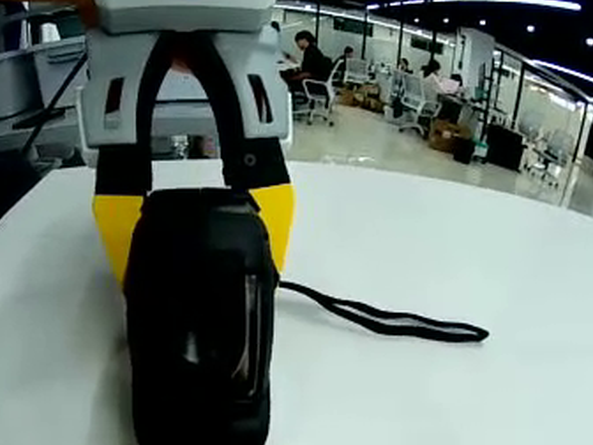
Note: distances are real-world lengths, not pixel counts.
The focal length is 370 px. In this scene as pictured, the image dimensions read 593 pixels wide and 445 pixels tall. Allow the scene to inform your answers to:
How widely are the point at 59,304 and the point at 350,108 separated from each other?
19.864ft

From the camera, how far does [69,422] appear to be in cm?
11.9

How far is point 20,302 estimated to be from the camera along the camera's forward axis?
0.590ft

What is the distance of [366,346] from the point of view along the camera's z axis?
193mm

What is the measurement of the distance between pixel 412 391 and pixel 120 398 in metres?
0.141

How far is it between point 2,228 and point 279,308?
25.9 cm

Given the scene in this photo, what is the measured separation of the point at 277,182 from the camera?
0.539ft

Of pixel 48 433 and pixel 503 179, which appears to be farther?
pixel 503 179

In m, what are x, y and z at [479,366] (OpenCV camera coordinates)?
(0.112, 0.076, 0.190)

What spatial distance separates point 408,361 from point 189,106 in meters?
0.939

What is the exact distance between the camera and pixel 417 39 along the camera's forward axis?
5763 mm

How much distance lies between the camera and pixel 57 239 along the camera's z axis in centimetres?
25.1

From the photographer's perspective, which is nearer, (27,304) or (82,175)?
(27,304)

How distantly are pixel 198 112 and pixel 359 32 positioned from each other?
598.1 centimetres

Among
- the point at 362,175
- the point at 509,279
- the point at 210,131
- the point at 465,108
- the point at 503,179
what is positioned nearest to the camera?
the point at 509,279

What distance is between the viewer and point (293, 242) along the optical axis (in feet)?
0.927

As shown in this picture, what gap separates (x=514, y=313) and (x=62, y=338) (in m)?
0.305

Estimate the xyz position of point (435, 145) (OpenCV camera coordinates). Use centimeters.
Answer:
(182.4, -104.8, 459.2)

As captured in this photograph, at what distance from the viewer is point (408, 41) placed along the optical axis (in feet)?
19.009

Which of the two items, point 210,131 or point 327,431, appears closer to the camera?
point 327,431

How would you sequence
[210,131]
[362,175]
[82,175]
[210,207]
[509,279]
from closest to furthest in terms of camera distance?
1. [210,207]
2. [509,279]
3. [82,175]
4. [362,175]
5. [210,131]

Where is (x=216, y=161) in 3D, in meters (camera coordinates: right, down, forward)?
(-0.094, -0.076, 0.443)

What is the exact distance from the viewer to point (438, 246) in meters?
0.320
